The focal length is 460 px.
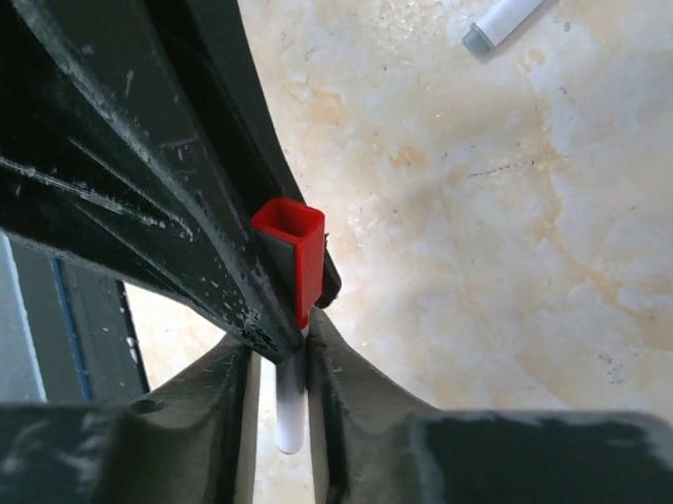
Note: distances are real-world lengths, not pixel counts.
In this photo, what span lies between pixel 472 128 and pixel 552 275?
0.065m

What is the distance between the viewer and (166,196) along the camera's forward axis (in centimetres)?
8.4

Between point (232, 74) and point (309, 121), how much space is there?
0.449 feet

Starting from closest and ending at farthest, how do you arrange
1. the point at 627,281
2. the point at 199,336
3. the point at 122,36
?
the point at 122,36 → the point at 627,281 → the point at 199,336

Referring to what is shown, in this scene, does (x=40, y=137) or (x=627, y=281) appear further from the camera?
(x=627, y=281)

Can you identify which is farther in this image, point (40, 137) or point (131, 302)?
point (131, 302)

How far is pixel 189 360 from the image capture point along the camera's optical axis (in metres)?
0.272

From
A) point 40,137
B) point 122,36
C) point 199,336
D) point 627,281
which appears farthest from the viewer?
point 199,336

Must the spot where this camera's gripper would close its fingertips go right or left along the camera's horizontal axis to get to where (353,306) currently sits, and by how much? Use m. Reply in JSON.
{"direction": "right", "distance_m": 0.025}

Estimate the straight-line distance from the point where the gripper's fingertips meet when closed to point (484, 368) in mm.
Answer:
93

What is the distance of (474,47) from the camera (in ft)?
0.605

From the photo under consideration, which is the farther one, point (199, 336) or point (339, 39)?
point (199, 336)

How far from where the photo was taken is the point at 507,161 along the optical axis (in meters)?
0.183

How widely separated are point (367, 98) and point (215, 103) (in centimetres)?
13.0

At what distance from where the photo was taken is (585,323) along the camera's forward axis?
0.175m

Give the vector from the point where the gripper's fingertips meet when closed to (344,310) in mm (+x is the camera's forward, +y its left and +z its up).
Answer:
(72, -20, -7)

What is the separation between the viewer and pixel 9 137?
8.5cm

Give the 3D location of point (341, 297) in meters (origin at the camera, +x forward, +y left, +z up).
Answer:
(0.220, -0.002, -0.022)

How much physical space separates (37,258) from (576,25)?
367 millimetres

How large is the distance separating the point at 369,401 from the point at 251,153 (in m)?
0.053

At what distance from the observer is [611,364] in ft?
0.564

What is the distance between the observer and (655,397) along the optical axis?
0.547ft

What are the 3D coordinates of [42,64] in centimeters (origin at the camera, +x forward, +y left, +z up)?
(7.8, 5.4, 3.4)

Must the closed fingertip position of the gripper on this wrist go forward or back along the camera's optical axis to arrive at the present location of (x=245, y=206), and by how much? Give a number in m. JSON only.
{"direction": "back", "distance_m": 0.047}

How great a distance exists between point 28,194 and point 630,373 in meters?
0.198

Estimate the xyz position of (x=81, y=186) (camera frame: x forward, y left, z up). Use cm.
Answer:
(8.6, 5.1, 1.3)

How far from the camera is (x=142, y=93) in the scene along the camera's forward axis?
7.0 cm
